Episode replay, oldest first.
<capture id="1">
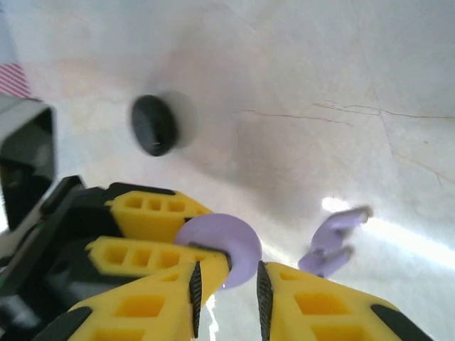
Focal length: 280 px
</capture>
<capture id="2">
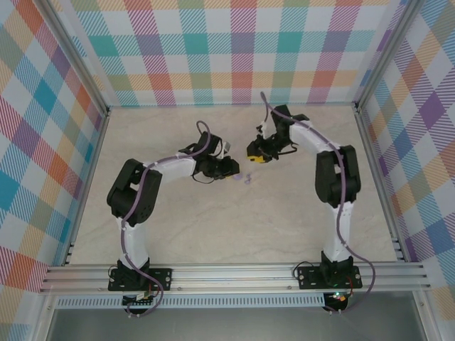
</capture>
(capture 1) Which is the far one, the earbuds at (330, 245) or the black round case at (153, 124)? the black round case
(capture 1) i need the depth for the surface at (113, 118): approximately 299 mm
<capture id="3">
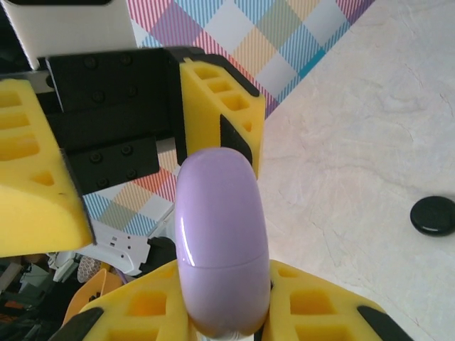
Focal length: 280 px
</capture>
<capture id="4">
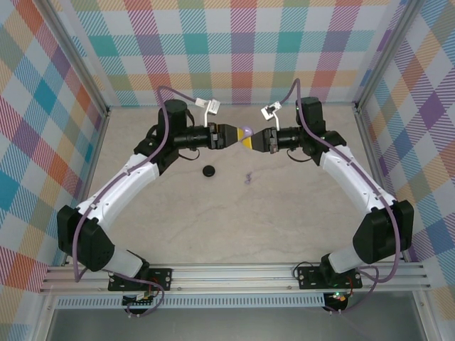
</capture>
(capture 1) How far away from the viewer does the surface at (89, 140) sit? approximately 383 mm
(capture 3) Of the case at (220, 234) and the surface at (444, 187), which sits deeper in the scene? the surface at (444, 187)
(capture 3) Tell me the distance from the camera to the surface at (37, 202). approximately 70 mm
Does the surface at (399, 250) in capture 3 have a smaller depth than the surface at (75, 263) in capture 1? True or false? false
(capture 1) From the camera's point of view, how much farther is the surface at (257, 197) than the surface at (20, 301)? approximately 75 mm
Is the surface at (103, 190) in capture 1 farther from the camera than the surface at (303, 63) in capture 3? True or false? false
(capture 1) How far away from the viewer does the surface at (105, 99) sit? approximately 299 mm
